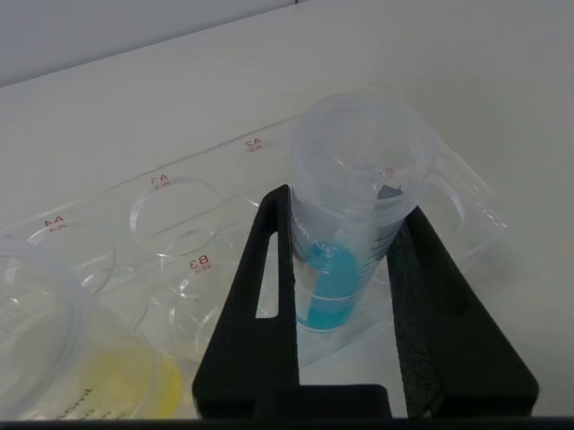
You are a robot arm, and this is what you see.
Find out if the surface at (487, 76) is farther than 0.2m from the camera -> Yep.
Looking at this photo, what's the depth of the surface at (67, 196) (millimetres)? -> Approximately 223mm.
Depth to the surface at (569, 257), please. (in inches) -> Approximately 8.2in.
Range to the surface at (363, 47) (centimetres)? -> Approximately 30.0cm.
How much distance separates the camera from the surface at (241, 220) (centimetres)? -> Approximately 21.7cm.
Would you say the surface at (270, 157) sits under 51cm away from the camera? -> Yep.
